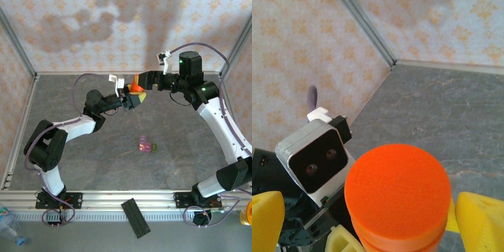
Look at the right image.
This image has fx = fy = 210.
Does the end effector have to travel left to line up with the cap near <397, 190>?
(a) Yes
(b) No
(b) No
